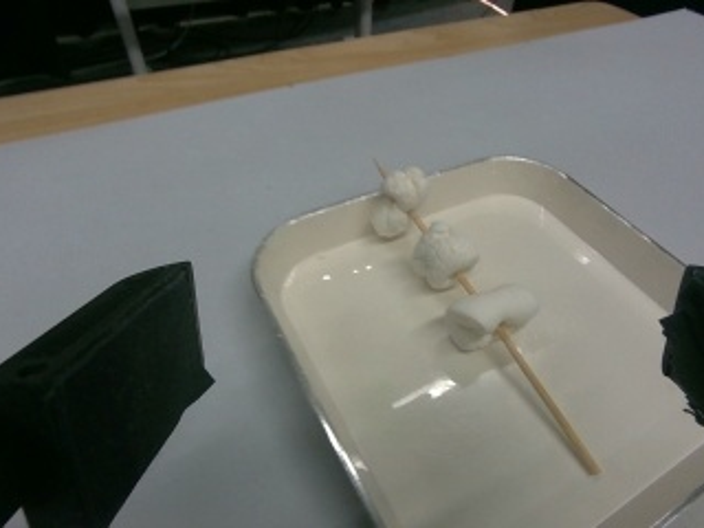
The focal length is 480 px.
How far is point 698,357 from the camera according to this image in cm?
7.2

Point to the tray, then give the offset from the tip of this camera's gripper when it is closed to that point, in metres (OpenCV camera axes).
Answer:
[284, 234], offset (-0.044, -0.019, 0.079)

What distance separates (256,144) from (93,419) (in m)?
0.219

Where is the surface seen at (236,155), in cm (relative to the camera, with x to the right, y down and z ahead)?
(-6.1, -5.8, 25.8)

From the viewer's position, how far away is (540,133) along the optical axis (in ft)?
0.903

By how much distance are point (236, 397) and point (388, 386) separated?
51 millimetres

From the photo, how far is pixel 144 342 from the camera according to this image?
3.00 inches

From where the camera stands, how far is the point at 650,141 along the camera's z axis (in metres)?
0.270

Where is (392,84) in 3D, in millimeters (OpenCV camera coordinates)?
(27, -118, 314)

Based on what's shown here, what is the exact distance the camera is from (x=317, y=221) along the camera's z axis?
0.197 meters

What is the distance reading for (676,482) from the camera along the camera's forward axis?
13.8 cm

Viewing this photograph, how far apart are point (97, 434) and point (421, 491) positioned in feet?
0.330

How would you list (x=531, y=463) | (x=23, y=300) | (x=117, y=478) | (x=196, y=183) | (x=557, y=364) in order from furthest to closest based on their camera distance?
(x=196, y=183) → (x=23, y=300) → (x=557, y=364) → (x=531, y=463) → (x=117, y=478)

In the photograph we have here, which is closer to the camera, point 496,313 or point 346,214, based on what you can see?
point 496,313

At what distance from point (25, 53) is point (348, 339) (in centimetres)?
161.1

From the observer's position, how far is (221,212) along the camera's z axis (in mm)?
227

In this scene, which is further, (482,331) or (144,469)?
(482,331)

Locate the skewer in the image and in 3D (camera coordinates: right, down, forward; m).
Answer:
(537, 390), at (0.064, 0.043, 0.159)

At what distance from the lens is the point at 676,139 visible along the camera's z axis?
10.73 inches
